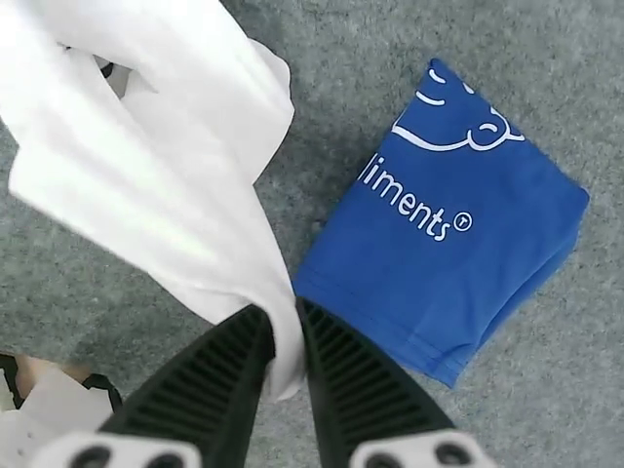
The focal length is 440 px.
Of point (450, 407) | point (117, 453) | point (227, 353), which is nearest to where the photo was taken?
point (117, 453)

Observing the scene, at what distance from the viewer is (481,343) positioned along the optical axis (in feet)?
1.004

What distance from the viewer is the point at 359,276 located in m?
0.263

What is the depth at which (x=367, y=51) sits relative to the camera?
0.264 metres

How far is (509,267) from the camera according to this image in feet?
0.963

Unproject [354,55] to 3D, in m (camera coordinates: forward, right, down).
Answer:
(0.262, 0.020, -0.107)

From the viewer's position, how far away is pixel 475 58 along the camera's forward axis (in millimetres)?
283

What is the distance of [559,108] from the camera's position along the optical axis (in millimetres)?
307

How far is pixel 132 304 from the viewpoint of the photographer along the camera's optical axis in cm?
25.8

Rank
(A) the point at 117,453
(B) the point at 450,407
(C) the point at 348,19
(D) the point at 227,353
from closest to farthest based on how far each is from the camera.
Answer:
(A) the point at 117,453, (D) the point at 227,353, (C) the point at 348,19, (B) the point at 450,407

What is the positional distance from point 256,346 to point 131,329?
18.3 cm

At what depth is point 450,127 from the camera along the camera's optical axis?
26.8cm

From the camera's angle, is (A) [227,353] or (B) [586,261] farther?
(B) [586,261]

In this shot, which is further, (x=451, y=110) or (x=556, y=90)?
(x=556, y=90)

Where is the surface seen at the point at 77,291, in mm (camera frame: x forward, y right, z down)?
(249, -137, 32)

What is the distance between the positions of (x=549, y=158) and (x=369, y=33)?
0.157m

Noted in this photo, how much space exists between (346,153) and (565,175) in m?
0.153

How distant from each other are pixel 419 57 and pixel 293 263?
0.151 meters

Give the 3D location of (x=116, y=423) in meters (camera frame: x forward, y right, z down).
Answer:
(0.080, -0.037, 0.034)

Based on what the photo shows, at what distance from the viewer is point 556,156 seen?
31.5cm

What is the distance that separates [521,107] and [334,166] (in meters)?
0.137

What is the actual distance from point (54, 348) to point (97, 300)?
1.41 inches

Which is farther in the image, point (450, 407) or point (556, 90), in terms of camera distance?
point (450, 407)
